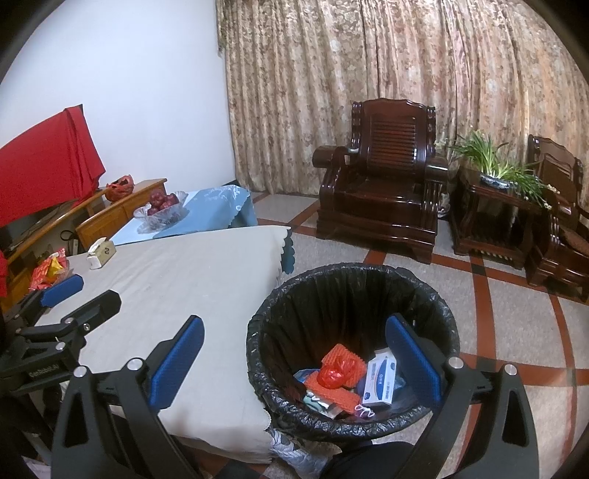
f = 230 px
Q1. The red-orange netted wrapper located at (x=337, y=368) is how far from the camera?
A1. 0.4 metres

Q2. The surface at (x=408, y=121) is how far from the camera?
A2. 1.4 metres

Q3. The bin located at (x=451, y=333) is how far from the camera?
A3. 0.3 metres

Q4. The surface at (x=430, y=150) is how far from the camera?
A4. 1.4 metres

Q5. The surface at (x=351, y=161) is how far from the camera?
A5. 1.7 metres

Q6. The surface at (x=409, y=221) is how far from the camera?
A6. 1.2 metres

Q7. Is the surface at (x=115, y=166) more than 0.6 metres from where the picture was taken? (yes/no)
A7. yes

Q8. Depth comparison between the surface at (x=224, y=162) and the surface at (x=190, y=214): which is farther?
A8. the surface at (x=224, y=162)

